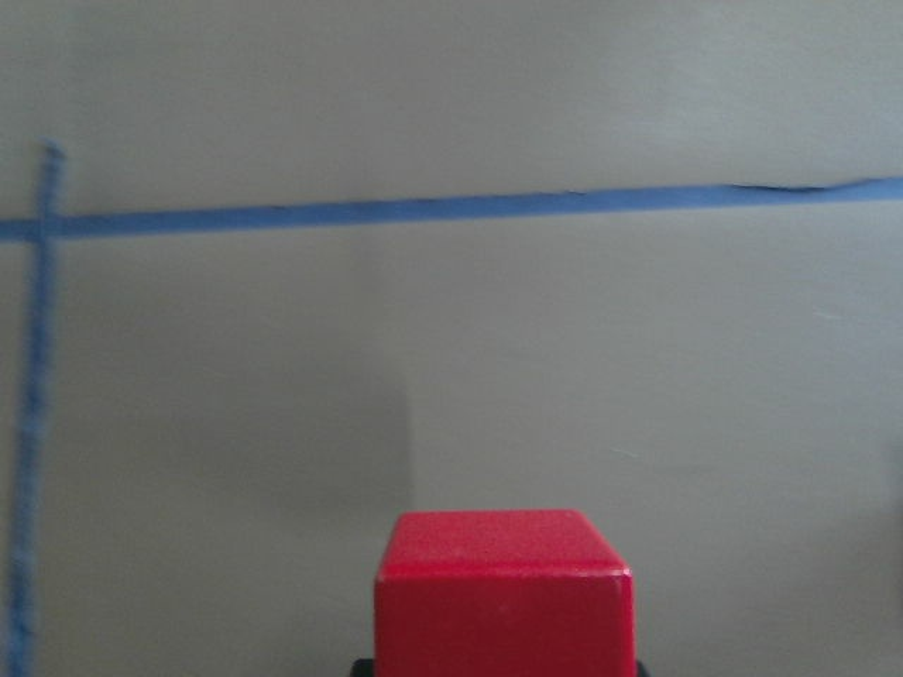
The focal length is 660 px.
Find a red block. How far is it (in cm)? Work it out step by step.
Pixel: (490, 593)
Endpoints: (376, 593), (631, 593)
Apparent span = 631 - 376 = 255 px
Real span ≈ 5.1 cm
Distance from the camera = focal length × real span / apparent span = 660 × 5.1 / 255 = 13.2 cm
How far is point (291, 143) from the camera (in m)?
0.277
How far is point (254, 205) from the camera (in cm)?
27.4
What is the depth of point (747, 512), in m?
0.264
